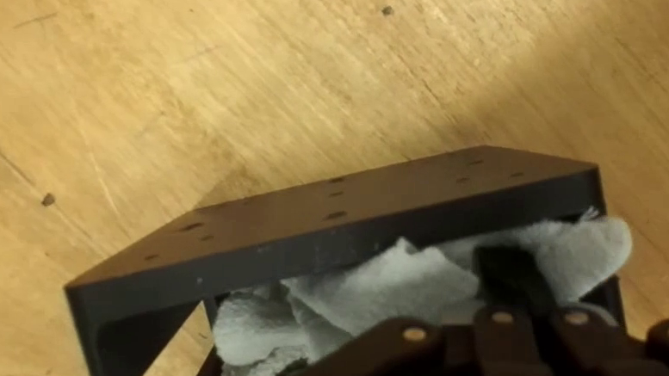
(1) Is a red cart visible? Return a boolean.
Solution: false
